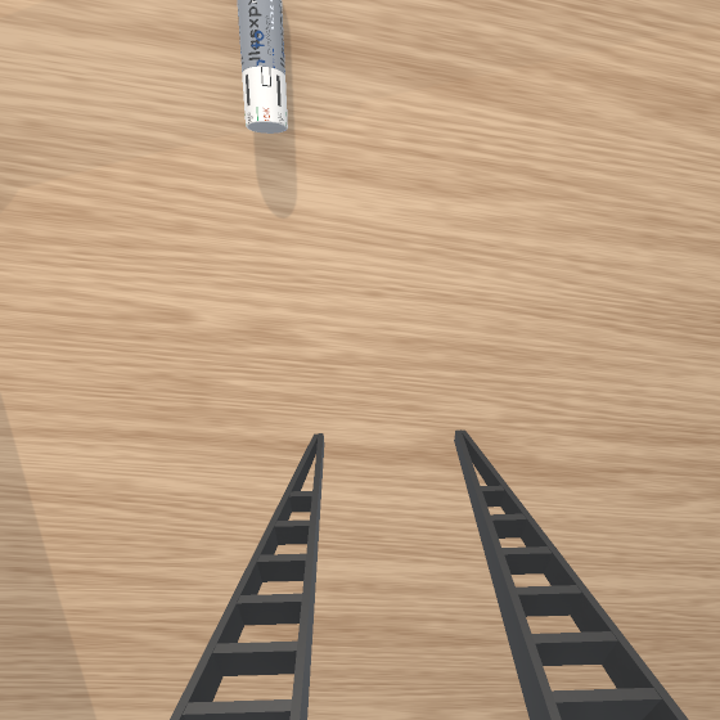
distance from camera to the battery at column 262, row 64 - 199 millimetres.
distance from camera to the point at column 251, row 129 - 216 millimetres.
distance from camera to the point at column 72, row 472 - 259 millimetres.
